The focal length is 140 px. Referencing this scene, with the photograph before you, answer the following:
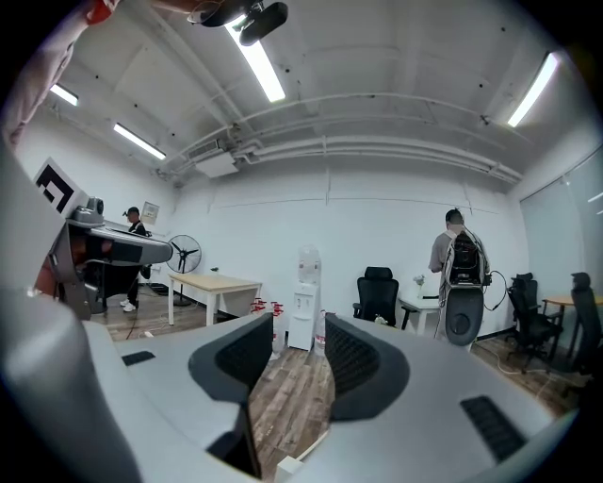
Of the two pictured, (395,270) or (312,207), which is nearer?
(395,270)

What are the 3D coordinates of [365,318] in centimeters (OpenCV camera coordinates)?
(75.3, 85.2, 146.9)

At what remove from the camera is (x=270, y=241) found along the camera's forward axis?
2.208m

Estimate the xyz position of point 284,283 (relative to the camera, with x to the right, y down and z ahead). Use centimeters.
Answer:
(-23.6, 56.2, 203.5)

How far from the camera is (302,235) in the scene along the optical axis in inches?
82.17

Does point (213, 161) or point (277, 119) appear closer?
point (277, 119)

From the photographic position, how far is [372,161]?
202.4cm

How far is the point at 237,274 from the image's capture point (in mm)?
2269

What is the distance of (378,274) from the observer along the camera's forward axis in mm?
1644

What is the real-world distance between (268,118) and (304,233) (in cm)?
205.9

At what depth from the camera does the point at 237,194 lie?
2.612 m

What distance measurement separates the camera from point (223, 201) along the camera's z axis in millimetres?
2698

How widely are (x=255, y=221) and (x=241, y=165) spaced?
4.533 ft

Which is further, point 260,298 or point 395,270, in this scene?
point 260,298

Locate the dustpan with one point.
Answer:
[287,464]

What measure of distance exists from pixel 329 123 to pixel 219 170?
2.240 m

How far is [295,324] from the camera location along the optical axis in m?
1.623

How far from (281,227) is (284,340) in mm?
1580
